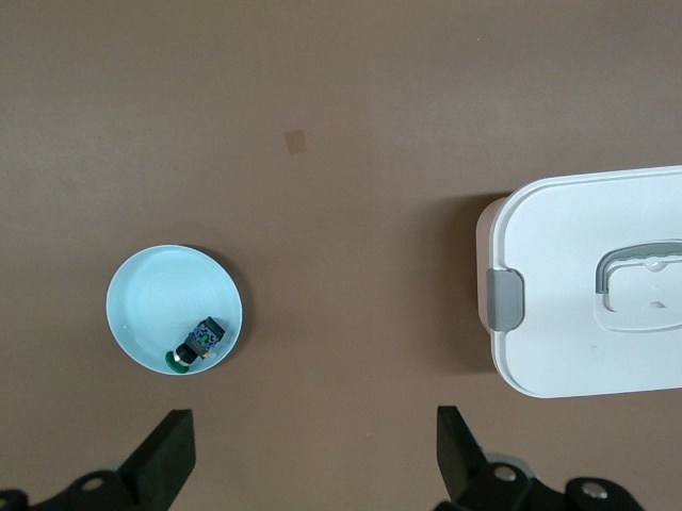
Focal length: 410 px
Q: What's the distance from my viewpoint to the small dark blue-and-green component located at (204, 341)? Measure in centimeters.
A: 55.6 centimeters
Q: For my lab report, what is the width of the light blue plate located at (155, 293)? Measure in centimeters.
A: 18.8 centimeters
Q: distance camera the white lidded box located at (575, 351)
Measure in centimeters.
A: 43.7 centimeters
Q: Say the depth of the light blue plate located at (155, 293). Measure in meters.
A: 0.575 meters
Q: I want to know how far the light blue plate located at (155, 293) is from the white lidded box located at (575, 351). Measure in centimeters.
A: 53.2 centimeters
